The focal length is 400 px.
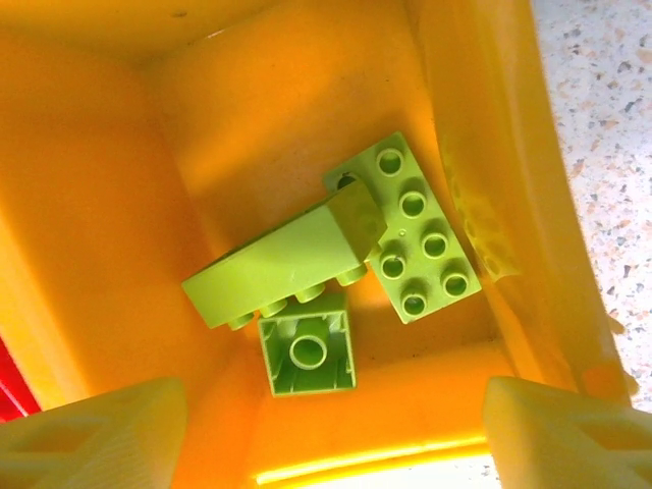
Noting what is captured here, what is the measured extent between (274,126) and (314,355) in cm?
8.4

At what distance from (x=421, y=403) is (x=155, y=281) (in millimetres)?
98

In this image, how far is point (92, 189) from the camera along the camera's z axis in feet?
0.359

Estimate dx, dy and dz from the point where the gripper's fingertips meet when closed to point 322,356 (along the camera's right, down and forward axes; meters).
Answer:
(-0.003, 0.003, 0.046)

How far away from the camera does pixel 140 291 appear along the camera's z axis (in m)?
0.117

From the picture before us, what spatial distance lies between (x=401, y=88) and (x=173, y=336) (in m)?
0.113

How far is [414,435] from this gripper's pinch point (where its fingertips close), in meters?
0.051

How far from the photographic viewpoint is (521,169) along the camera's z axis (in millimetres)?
70

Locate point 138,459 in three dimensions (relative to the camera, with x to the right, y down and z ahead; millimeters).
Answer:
(-35, 39, 72)

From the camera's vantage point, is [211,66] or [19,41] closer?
[19,41]

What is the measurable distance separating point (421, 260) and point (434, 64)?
0.064 meters

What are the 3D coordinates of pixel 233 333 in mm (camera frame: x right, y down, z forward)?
(-38, 34, 161)

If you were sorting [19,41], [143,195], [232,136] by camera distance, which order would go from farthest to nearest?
[232,136], [143,195], [19,41]

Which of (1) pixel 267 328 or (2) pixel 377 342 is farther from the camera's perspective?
(2) pixel 377 342

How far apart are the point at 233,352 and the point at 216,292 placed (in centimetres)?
4.2

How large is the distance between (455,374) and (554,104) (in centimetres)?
10.1

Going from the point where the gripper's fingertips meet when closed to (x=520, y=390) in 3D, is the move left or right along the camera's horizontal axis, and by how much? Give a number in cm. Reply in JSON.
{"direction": "right", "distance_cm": 3.7}

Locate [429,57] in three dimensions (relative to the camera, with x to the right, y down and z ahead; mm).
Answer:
(32, -59, 123)

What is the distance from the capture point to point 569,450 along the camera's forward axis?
6.2 cm

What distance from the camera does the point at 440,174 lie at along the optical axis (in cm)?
14.3

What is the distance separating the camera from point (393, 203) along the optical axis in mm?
138

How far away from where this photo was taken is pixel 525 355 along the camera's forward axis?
111mm

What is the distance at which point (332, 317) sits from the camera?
0.140 metres

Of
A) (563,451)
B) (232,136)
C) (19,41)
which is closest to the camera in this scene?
(563,451)

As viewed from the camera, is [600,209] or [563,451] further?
[600,209]

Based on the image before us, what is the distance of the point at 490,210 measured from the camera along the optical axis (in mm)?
97

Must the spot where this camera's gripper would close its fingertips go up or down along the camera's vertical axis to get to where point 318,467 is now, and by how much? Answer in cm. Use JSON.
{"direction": "down", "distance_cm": 3.8}
